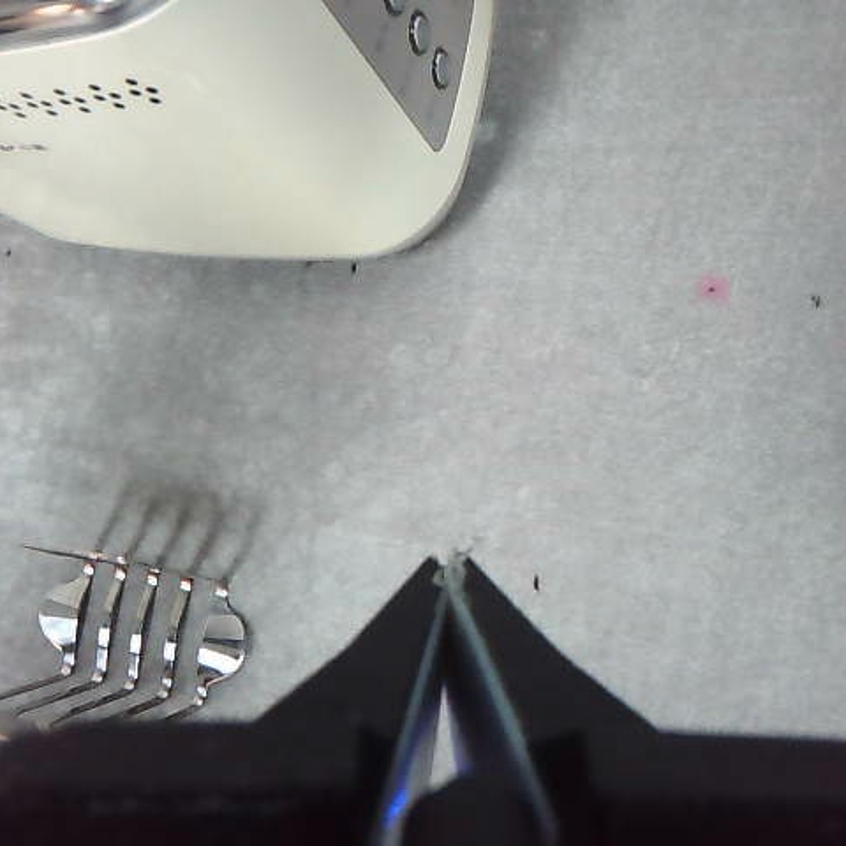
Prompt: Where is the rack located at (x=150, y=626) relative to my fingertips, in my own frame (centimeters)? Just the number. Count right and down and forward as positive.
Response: [-14.1, +14.6, +18.9]

